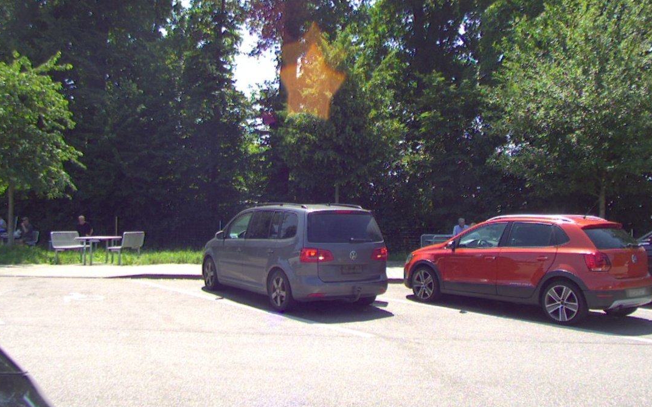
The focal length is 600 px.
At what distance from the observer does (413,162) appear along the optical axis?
25.0m

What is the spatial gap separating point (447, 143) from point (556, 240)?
17.8 m

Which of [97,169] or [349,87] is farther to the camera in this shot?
[97,169]

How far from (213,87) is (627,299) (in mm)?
21652

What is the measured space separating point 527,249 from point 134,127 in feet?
67.6

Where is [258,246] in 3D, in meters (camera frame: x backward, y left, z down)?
(-9.70, 1.11, 0.68)

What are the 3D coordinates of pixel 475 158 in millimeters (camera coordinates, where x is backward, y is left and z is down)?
(-25722, -6123, -1806)

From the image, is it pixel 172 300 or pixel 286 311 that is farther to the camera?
pixel 172 300

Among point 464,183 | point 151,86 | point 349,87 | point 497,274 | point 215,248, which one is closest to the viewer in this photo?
point 497,274

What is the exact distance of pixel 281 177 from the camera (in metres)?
29.6

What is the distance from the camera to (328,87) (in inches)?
726

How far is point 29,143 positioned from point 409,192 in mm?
14594

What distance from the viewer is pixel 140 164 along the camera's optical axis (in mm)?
27528

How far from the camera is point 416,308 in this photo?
9541mm

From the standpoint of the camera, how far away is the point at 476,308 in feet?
31.8

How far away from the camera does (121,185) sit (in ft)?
84.9

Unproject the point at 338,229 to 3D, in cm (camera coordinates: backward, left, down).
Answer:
(-952, -17, 39)

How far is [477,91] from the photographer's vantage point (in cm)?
2555

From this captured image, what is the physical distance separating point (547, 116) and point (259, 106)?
15931 mm

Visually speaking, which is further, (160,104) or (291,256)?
(160,104)

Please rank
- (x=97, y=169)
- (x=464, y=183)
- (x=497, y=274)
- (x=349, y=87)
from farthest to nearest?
(x=97, y=169) → (x=464, y=183) → (x=349, y=87) → (x=497, y=274)

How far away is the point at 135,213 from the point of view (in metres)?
28.2

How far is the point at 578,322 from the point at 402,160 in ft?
55.1
